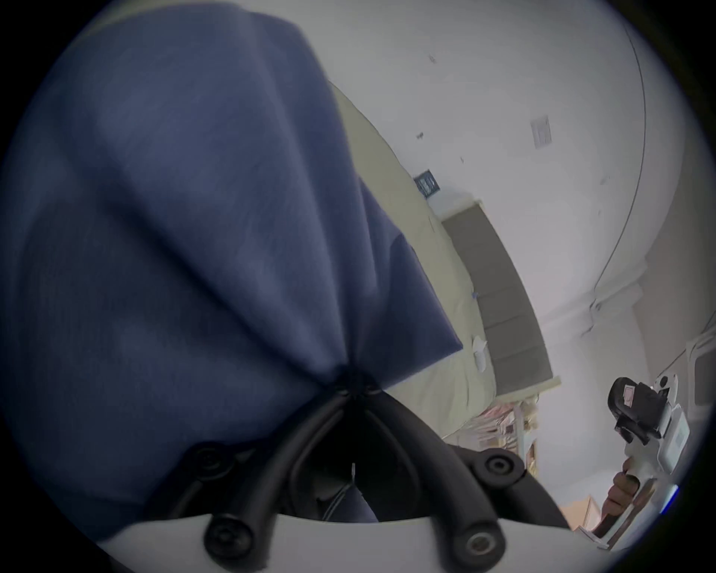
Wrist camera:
Query: For point (373, 402) and point (420, 186), whose distance to the camera is larger?
Result: point (420, 186)
Query: what depth is point (451, 312) at
Result: about 48.7 cm
Query: Give me the range from the camera to point (405, 445).
Result: about 5.5 cm
Query: Quick one: depth of point (416, 232)?
Result: about 47.0 cm
Query: Please report the distance between the lens and point (457, 384).
Result: about 36.5 cm
Query: Distance of point (405, 445) relative to point (373, 402)?
Result: about 2.6 cm
Query: Point (422, 111): less than 160 cm from camera? (Y/N)
Result: Y
